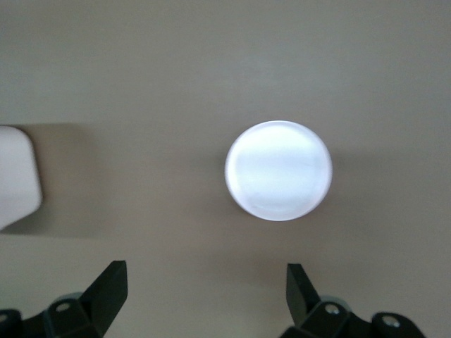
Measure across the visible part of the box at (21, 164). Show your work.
True size ~ 18.8 cm
Opposite edges: (21, 129), (21, 219)
Size in the image = 219 - 129 = 90 px
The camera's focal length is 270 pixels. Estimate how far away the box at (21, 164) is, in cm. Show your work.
Distance from the camera = focal length * true size / size in the image = 270 * 18.8 / 90 = 56.4 cm
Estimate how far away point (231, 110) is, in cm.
50.1
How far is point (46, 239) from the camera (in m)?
0.635
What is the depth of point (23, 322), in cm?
10.2
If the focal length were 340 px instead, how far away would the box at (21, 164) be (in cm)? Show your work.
Distance from the camera = focal length * true size / size in the image = 340 * 18.8 / 90 = 71.0 cm
